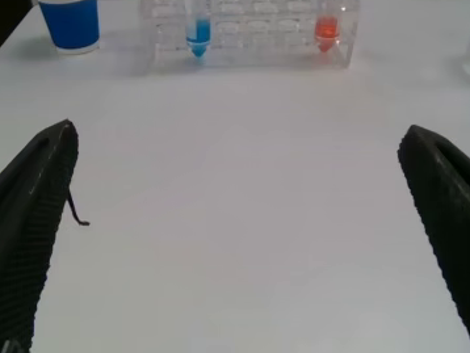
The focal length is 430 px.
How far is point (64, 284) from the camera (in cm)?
28.3
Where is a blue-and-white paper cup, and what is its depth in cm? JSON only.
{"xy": [72, 24], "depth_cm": 50.1}
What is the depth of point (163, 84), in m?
0.467
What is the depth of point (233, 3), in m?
0.489
